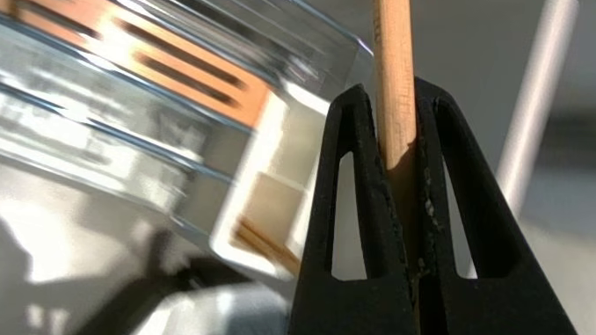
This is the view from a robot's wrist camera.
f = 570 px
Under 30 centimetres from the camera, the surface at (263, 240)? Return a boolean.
false
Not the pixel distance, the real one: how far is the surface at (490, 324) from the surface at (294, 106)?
About 427 millimetres, straight-line.
